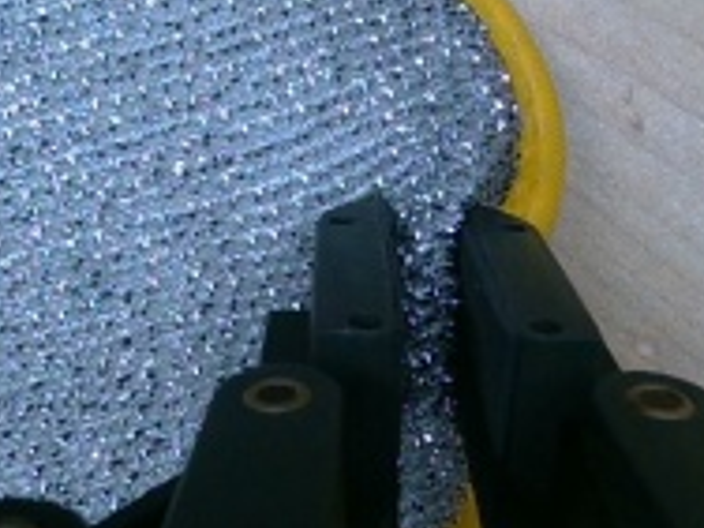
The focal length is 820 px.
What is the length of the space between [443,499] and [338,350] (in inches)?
1.16

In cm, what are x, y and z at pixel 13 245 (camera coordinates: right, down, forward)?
(-4.1, -0.2, 9.8)

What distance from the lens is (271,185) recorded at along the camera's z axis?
98 millimetres

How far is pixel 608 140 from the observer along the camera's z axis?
127 mm

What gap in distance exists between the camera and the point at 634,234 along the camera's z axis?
0.125m

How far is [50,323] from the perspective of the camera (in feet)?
0.320

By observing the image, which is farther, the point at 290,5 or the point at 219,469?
the point at 290,5

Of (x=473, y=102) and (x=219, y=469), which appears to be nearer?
(x=219, y=469)

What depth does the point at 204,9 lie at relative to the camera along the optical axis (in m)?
0.100

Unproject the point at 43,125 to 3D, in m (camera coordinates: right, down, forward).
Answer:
(-0.038, -0.017, 0.100)

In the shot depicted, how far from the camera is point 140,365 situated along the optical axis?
9.8cm

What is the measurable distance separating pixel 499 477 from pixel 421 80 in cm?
4.9

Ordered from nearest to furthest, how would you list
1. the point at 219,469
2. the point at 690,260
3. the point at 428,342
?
the point at 219,469, the point at 428,342, the point at 690,260

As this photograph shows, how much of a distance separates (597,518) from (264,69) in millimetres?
63

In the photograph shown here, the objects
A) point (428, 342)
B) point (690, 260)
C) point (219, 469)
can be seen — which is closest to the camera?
point (219, 469)

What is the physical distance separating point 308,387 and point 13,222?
4.8 centimetres

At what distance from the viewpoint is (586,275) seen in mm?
126

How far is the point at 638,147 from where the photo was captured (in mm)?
127

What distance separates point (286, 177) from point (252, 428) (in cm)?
4.0

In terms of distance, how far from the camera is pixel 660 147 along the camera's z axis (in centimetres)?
12.6

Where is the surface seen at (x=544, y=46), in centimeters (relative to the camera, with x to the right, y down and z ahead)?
(3.1, -3.5, 13.0)

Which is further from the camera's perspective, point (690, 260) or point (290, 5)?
point (690, 260)

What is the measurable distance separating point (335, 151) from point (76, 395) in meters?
0.043
